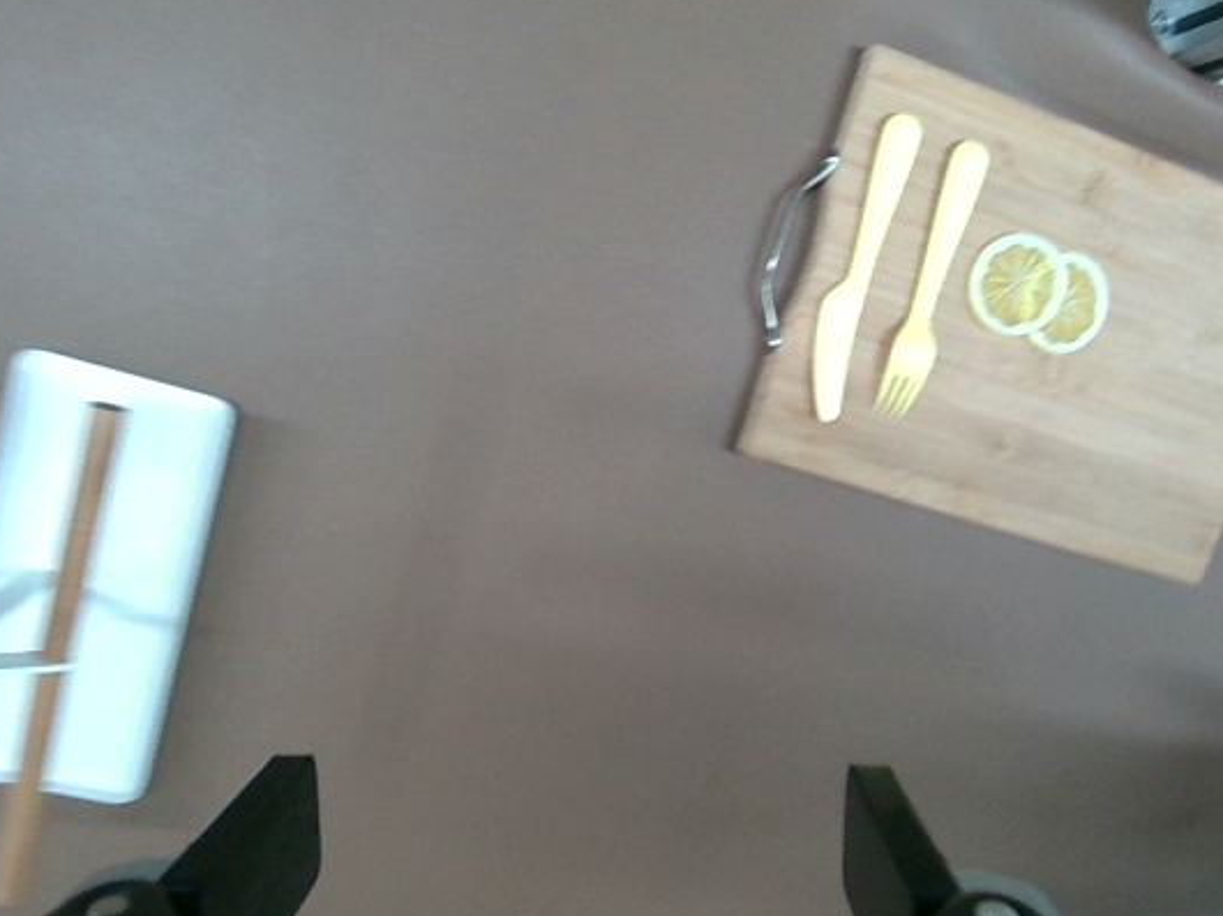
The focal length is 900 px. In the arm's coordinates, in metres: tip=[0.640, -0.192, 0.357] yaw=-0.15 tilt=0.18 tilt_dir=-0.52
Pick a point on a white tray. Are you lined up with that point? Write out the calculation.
White tray: pixel (178, 430)
Where the gripper would land: (517, 491)
Gap right in the image ≈ -0.177 m
Gap up in the image ≈ 0.043 m
Image right, in the arm's axes = (cos(yaw), sin(yaw)) = (cos(-0.15), sin(-0.15)) = (0.989, -0.149)
Image up, in the arm's axes = (-sin(yaw), cos(yaw)) = (0.149, 0.989)
Move = gap right × image right + gap up × image up = -0.177 × (0.989, -0.149) + 0.043 × (0.149, 0.989) = (-0.169, 0.069) m
Target = tip + move = (0.640, -0.192) + (-0.169, 0.069) = (0.471, -0.123) m
Distance to move = √((-0.169)² + 0.069²) = 0.183 m
Lined up (within 0.02 m)? 0.183 ≥ 0.02, so no
